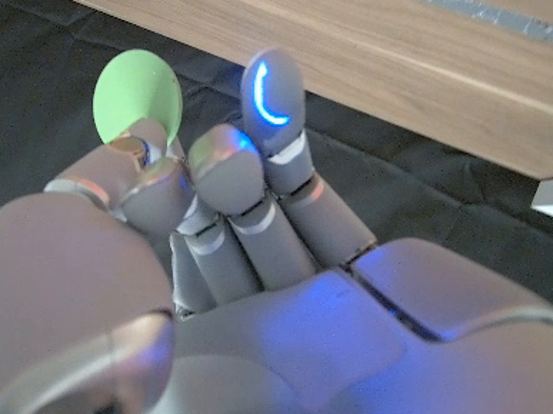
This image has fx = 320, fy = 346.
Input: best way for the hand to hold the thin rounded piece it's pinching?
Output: Gently, by its edge or narrow end
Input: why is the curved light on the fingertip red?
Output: It isn't red, it's blue.
Input: Check if the point at (509, 273) is closer to camera than the spot at (137, 96).
Output: no
Input: how far the point at (303, 64) from the spot at (137, 96)
Report lengths in millimetres. Roughly is fine. Answer in a sentence.
Output: Going straight from the point at (303, 64) to the spot at (137, 96) covers 465 mm.
Input: depth from camera for the point at (303, 64)
Report lengths in millimetres. Roughly is fine. Tell me briefly.
Output: The point at (303, 64) is at a depth of 543 mm.
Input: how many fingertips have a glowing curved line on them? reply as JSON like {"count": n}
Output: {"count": 1}
